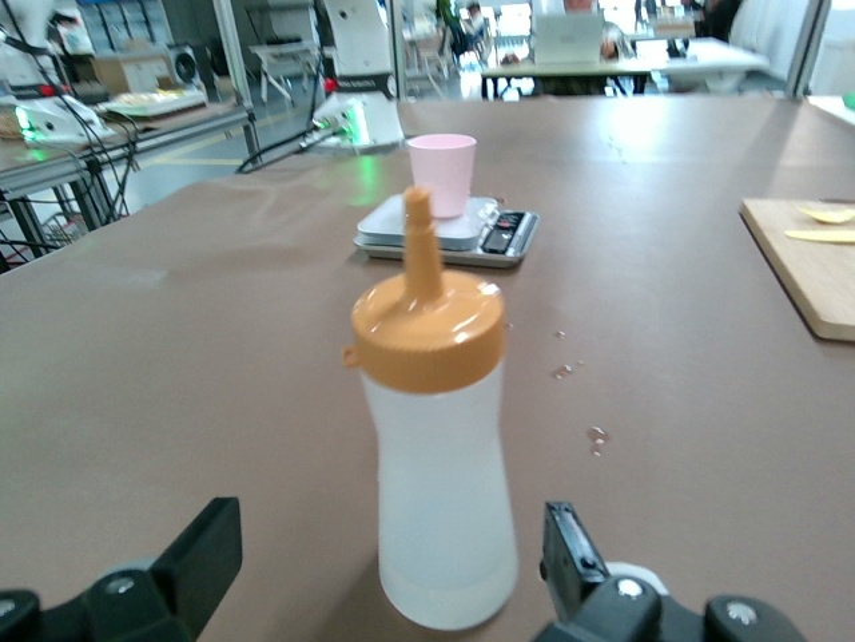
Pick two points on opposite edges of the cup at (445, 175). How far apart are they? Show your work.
Physical size ≈ 6.7 cm
Endpoints: (413, 175), (472, 175)
Size in the image = 472 - 413 = 59 px
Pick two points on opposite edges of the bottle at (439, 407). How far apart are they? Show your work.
Physical size ≈ 4.8 cm
Endpoints: (372, 412), (500, 404)
Size in the image = √((500 - 372)² + (412 - 404)²) = 128 px
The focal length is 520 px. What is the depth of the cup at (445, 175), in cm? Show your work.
Depth = focal length × physical size / size in the image = 520 × 6.7 / 59 = 59.1 cm
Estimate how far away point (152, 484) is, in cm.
32.6
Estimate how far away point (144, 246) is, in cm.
68.2
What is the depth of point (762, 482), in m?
0.303
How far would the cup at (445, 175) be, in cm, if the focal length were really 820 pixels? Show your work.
Depth = focal length × physical size / size in the image = 820 × 6.7 / 59 = 93.1 cm
